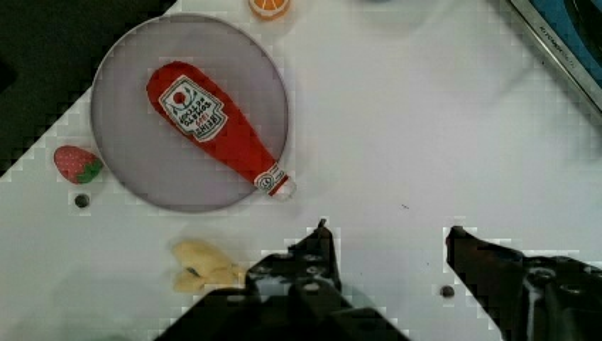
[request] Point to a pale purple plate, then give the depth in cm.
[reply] <134, 171>, 54 cm
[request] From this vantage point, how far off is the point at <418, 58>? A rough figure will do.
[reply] 57 cm
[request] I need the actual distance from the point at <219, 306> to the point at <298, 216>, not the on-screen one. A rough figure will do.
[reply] 46 cm
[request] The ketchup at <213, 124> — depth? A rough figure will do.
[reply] 52 cm
